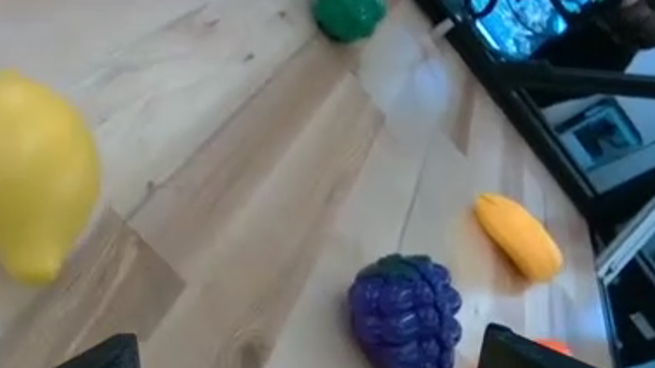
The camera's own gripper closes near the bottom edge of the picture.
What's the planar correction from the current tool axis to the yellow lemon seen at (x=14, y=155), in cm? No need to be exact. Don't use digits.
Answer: seven centimetres left, three centimetres up
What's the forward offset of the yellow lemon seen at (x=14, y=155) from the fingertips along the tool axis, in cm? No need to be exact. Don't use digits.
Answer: four centimetres
